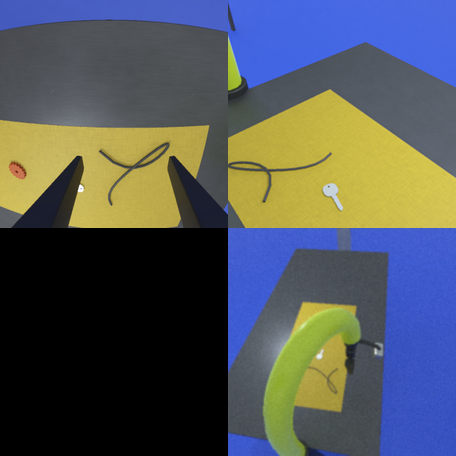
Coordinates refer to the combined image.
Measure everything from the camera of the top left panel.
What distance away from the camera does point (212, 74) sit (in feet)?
0.746

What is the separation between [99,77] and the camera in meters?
0.241

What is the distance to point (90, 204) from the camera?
1.135ft

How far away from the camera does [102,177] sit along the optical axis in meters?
0.311

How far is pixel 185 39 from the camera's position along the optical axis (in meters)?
0.212

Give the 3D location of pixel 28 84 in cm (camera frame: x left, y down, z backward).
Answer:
(14.8, -4.6, -25.3)

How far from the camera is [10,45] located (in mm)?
230

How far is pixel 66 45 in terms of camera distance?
22.7 cm

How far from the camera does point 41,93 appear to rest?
0.257 meters

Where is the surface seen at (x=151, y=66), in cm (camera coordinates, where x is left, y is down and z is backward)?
(-5.6, -6.9, -23.1)

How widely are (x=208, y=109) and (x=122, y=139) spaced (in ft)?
0.520
